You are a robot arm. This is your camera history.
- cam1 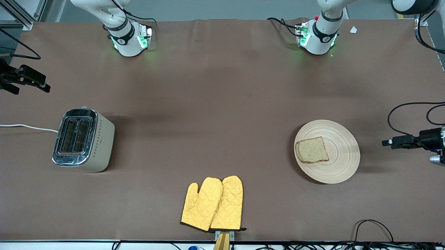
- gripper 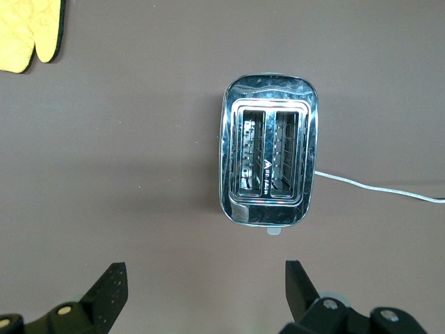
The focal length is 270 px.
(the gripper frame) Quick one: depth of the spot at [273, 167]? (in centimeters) About 44.4 centimeters.
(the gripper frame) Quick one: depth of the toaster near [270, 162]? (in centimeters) About 43.7 centimeters.
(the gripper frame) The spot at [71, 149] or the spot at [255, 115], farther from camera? The spot at [71, 149].
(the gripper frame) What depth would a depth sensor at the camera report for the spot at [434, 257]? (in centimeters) About 62.7 centimeters.
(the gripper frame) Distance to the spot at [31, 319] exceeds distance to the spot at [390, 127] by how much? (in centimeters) About 9.9 centimeters.
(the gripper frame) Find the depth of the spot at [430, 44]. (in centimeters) About 56.3 centimeters.
